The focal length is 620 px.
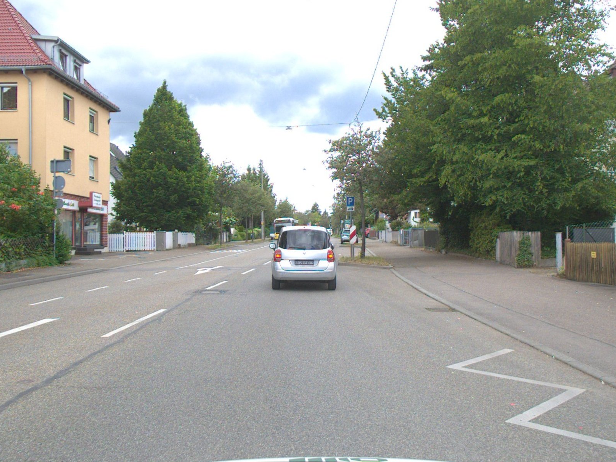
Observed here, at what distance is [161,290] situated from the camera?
16.0 meters

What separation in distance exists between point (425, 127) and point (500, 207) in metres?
4.51

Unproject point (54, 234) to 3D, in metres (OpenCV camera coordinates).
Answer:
(-10.60, 0.13, 26.01)

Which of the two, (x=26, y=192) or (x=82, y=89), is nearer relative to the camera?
(x=26, y=192)

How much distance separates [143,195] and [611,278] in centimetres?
3702

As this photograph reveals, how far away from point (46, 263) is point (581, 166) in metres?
20.8

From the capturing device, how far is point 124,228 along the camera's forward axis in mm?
54459

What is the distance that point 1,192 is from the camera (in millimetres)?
19191

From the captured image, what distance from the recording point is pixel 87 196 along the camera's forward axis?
3698cm

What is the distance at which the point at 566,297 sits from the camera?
1325 centimetres

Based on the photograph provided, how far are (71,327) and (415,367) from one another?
592cm

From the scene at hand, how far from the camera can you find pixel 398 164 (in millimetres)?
27272

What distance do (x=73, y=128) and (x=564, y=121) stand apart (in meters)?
25.9

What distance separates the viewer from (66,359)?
24.7ft

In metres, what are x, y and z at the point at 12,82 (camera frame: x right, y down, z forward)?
(-15.16, -7.23, 31.78)

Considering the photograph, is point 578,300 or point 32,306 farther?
point 32,306

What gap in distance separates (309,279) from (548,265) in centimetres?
1172

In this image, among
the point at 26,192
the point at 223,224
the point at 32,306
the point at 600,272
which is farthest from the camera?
the point at 223,224

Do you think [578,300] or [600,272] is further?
[600,272]

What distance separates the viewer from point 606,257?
1544 cm

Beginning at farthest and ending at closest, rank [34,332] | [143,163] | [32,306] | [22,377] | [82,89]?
1. [143,163]
2. [82,89]
3. [32,306]
4. [34,332]
5. [22,377]

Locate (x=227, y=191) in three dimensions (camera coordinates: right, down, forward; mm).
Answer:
(-6815, -3230, 52740)

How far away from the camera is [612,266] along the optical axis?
599 inches
